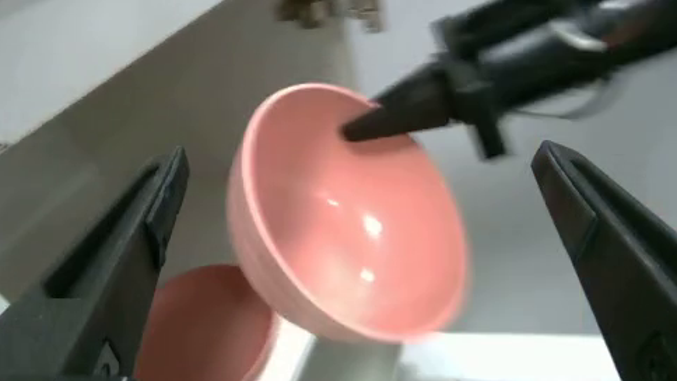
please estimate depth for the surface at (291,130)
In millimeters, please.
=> 272 millimeters
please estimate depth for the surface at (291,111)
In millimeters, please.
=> 263 millimeters
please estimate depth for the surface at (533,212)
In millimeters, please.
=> 541 millimeters
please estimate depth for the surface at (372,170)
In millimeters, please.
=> 307 millimeters
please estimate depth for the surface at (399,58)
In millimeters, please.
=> 459 millimeters
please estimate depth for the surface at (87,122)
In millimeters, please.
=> 610 millimeters
